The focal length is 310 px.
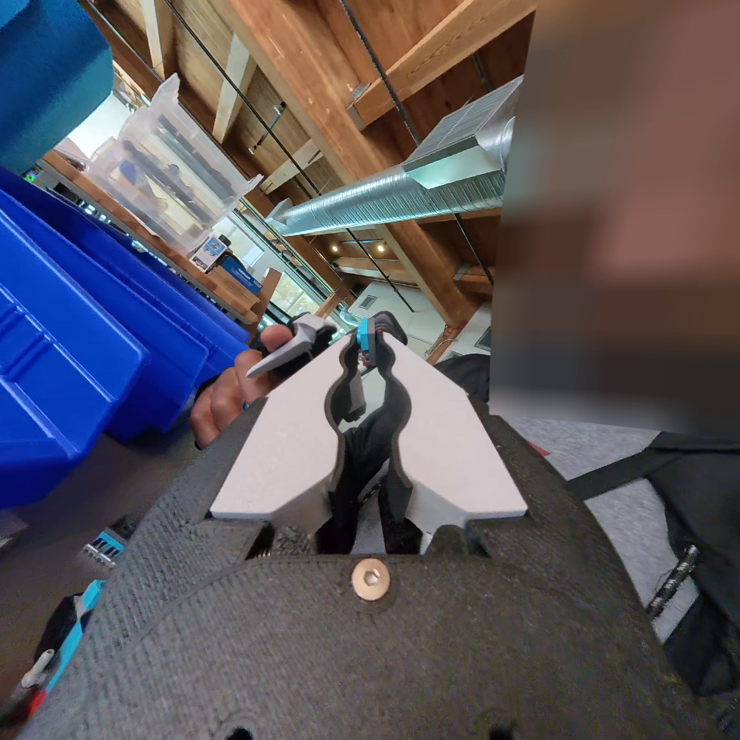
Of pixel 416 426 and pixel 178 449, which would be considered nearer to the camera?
pixel 416 426

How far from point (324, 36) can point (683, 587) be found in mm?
4278

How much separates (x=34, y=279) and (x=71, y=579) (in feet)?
0.493

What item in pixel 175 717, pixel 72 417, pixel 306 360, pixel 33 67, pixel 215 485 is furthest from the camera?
pixel 33 67

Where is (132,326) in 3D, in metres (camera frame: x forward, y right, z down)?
(0.240, -0.184, -0.034)

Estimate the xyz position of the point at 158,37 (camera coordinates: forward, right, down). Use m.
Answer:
(4.450, -3.030, -4.771)

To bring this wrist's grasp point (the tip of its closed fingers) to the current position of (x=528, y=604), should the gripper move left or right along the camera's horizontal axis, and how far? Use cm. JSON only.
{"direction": "right", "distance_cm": 2.4}

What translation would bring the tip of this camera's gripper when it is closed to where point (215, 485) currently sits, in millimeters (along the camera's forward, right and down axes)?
(-83, -35, 42)

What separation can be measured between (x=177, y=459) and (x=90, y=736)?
0.963 feet

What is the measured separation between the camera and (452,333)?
15.807 feet

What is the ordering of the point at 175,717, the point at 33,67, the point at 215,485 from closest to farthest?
the point at 175,717, the point at 215,485, the point at 33,67

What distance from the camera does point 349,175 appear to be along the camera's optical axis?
345.0cm

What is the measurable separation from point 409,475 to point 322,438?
0.025 metres

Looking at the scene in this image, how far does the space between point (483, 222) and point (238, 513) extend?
4.040 meters

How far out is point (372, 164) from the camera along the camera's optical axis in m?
3.490

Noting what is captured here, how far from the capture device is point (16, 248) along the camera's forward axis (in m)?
0.164

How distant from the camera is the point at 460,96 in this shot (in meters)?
2.606

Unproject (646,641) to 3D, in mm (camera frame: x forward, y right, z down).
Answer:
(47, 42, 41)

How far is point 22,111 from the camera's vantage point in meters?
0.293

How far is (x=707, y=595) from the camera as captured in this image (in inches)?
7.14

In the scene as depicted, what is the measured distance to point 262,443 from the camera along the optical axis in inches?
3.14

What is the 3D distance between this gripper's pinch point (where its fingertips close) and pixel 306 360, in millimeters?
93

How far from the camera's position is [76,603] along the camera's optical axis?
12.0 centimetres

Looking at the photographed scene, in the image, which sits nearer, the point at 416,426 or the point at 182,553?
the point at 182,553

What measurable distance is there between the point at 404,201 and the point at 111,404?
295.4cm

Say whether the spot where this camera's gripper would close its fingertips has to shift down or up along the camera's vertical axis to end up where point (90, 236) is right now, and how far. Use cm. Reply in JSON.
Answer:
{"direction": "up", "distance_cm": 15.5}
